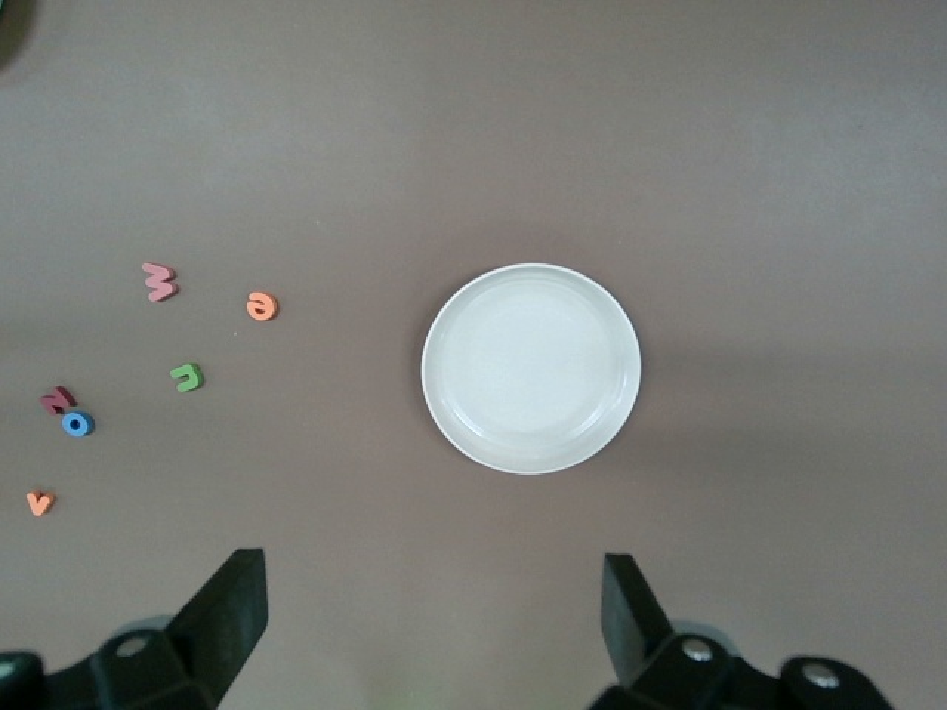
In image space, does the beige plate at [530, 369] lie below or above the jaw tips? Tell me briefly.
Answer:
The beige plate at [530, 369] appears above the jaw tips in the image.
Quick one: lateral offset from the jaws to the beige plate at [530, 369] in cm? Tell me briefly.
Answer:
Close to 6.4 centimeters to the right.
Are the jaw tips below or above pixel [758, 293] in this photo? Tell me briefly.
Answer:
The jaw tips appear below pixel [758, 293] in the photo.
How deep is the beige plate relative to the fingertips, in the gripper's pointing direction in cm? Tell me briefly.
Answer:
Around 37.8 centimeters to go.
